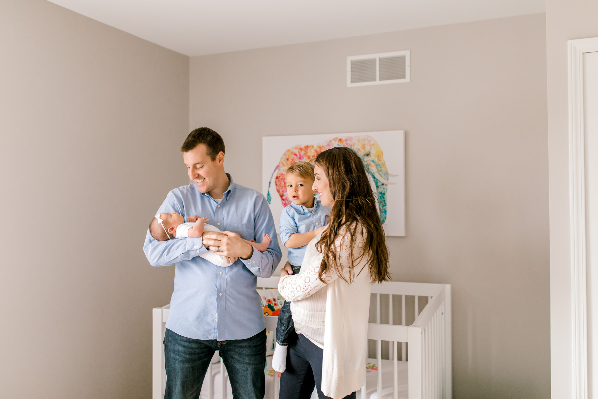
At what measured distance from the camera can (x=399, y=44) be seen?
110 inches

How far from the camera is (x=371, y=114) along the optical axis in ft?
9.42

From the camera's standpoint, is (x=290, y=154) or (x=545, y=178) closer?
(x=545, y=178)

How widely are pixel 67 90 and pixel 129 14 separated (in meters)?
0.54

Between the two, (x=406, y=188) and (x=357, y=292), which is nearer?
(x=357, y=292)

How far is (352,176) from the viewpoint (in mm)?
1492

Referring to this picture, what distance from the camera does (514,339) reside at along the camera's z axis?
2.57m

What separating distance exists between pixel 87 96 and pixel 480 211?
7.62ft

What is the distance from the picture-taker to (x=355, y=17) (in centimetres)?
259

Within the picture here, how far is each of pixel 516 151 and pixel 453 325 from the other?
42.3 inches

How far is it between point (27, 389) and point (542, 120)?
300 centimetres

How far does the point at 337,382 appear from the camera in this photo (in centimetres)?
147

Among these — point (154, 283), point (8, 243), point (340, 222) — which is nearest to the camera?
point (340, 222)

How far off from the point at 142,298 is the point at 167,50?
1690 millimetres

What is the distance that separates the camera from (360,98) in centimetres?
290

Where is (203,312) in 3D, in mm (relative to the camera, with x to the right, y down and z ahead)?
(-350, 414, 1651)

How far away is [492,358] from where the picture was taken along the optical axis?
103 inches

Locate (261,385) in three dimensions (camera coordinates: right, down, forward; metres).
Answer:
(-0.15, 0.72, 1.75)

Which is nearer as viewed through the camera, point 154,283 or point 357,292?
point 357,292

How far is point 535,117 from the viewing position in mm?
2527

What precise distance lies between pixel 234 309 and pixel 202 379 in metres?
0.32

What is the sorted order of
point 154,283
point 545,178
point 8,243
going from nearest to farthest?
point 8,243, point 545,178, point 154,283

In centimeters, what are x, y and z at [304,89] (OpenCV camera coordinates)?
(4, -74, 304)
